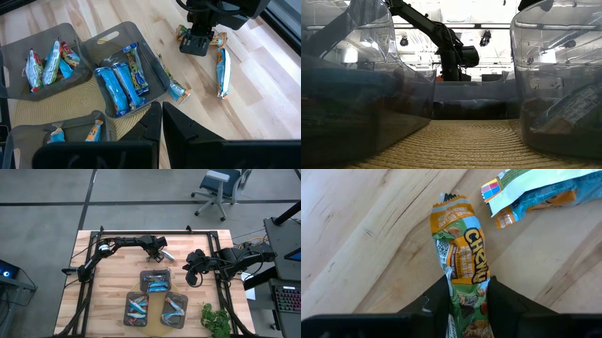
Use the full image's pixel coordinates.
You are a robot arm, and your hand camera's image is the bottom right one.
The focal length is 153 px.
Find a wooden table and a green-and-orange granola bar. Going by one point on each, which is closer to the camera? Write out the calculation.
Wooden table: at (371, 224), depth: about 10.1 cm
Green-and-orange granola bar: at (463, 263), depth: about 8.0 cm
Depths: 8.0 < 10.1
Answer: green-and-orange granola bar
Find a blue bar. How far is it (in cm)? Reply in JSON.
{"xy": [545, 190], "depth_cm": 7.7}
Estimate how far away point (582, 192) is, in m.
0.081
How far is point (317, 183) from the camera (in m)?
0.096
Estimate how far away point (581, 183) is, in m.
0.077
